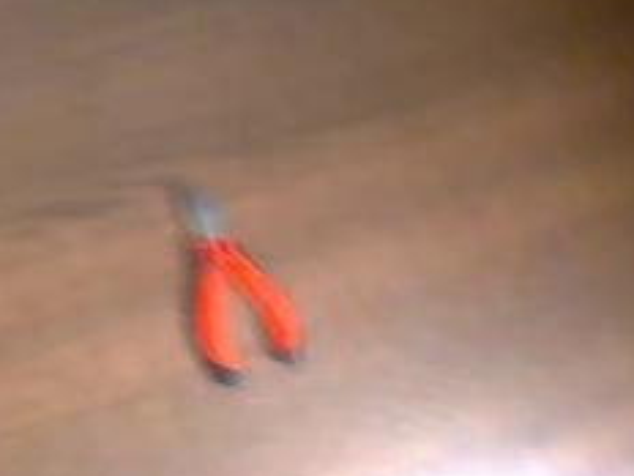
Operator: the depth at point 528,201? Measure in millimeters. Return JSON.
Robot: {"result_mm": 561}
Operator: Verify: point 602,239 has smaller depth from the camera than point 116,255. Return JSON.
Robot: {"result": false}
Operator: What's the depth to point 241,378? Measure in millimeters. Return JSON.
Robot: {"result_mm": 489}
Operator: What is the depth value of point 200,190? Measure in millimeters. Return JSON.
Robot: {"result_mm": 506}
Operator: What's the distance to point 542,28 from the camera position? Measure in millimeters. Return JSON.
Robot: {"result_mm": 592}
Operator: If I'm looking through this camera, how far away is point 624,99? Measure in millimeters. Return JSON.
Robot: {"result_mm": 596}
